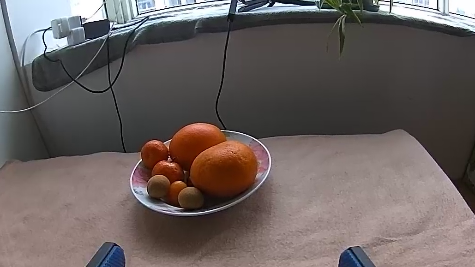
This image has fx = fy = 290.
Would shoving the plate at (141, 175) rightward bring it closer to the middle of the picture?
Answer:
Yes.
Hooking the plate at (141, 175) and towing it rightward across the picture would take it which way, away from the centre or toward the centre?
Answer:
Toward the centre.
